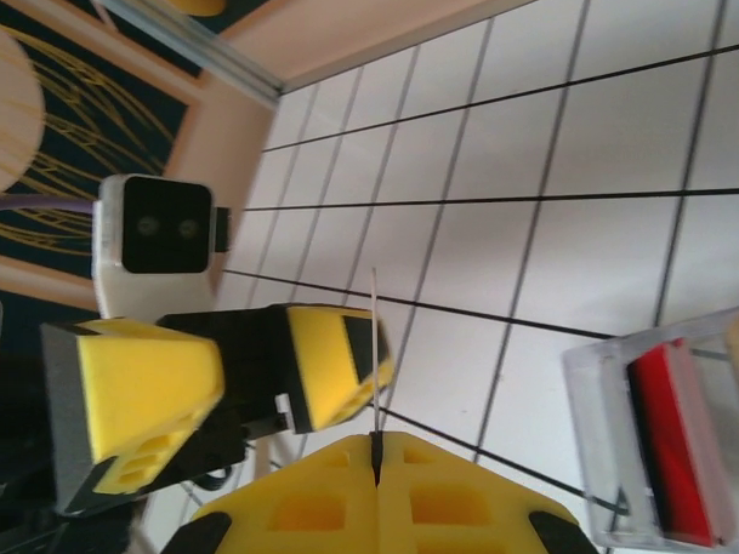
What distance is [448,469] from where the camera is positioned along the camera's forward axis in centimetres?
7.4

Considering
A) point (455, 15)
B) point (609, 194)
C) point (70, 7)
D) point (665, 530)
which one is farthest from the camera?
point (70, 7)

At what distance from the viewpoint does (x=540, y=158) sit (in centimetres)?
39.0

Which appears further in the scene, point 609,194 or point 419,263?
point 419,263

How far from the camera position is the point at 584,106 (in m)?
0.375

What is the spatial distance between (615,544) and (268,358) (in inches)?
9.02

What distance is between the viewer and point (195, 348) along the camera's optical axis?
132mm

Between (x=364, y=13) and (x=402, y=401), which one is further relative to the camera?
(x=364, y=13)

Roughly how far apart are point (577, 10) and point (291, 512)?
46.6 centimetres

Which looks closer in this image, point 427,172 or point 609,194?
point 609,194

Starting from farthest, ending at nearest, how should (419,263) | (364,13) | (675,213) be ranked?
(364,13) > (419,263) > (675,213)

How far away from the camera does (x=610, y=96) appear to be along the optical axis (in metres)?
0.362

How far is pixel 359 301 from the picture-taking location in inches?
19.61

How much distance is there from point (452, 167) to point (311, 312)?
11.65 inches

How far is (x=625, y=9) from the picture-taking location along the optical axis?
14.73 inches

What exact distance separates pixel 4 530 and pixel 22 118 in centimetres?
57.5

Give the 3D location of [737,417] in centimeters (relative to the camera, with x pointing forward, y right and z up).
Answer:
(25.3, 19.6, -7.5)

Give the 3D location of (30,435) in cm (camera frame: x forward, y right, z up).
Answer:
(21.2, -15.3, -7.2)

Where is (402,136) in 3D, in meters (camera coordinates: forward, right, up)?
(0.527, 0.036, 0.154)

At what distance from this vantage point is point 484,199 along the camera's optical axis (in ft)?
1.380

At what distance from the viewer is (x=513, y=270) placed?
0.378 metres

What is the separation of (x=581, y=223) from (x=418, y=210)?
6.59 inches

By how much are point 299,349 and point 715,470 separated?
19.0cm
